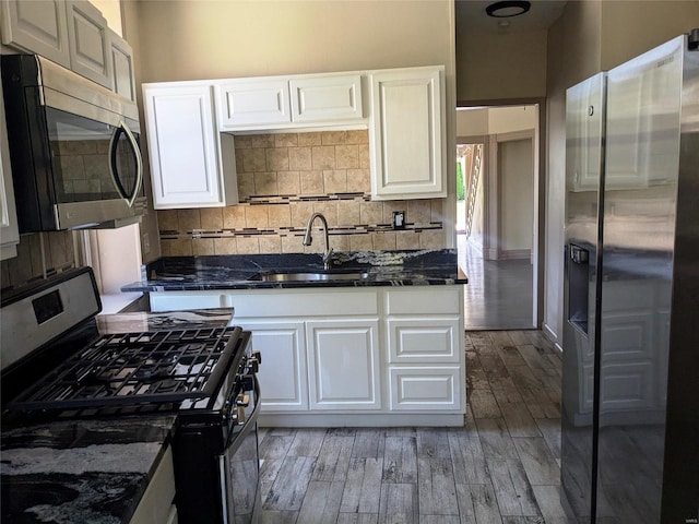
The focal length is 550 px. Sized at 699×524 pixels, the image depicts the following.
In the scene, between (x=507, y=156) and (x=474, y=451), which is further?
(x=507, y=156)

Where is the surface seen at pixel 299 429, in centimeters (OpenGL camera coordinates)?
(-30, -100, -326)

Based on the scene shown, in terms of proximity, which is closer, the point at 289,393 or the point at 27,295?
the point at 27,295

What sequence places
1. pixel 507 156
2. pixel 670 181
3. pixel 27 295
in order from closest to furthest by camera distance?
pixel 670 181 → pixel 27 295 → pixel 507 156

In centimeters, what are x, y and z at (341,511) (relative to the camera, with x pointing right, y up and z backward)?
(-4, -111, -244)

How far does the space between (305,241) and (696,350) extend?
2.25m

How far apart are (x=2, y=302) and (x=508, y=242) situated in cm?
855

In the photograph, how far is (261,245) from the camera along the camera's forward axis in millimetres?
3676

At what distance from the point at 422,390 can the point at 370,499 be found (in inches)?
30.6

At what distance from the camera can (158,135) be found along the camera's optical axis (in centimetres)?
326

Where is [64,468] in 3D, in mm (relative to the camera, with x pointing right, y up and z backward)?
(-579, -421, -1114)

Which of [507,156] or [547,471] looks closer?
[547,471]

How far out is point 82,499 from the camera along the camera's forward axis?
101 centimetres

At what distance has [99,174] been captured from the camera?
1.83m

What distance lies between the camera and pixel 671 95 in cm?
141

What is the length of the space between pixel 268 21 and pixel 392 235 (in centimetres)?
156

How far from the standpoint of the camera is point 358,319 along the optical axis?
3.08m

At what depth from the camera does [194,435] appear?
4.37 ft

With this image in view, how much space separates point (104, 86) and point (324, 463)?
205 cm

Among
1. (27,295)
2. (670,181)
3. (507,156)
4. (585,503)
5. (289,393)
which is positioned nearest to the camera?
(670,181)

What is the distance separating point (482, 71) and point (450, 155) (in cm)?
177

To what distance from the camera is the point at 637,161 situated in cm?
157

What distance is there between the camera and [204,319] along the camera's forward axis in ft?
7.40
